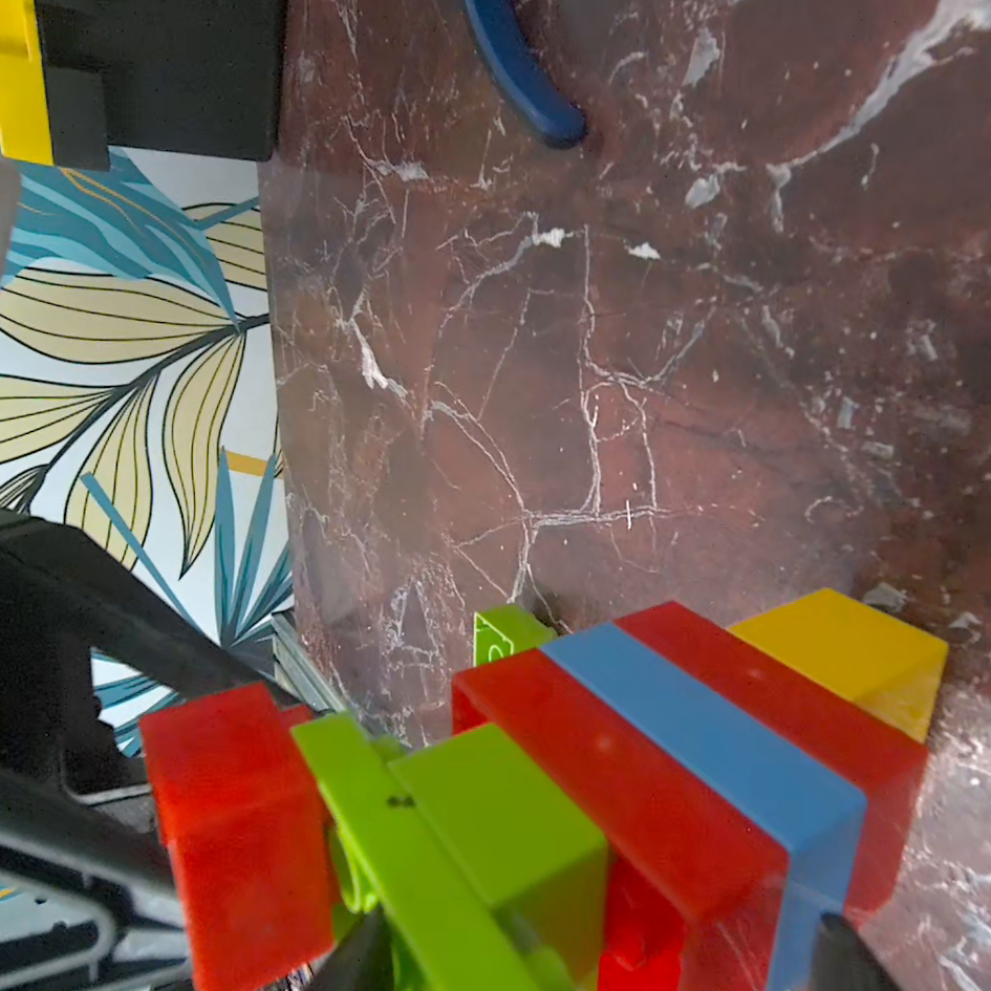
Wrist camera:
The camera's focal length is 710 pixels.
> Tell me how wide the lime-green lego brick seen at [528, 851] is. Reply in plain English.
Width-wise, the lime-green lego brick seen at [528, 851] comes in at 1.8 centimetres.
> Can you tell how far the lime-green lego brick seen at [528, 851] is from the camera? Reply in plain English.
The depth of the lime-green lego brick seen at [528, 851] is 9.4 centimetres.
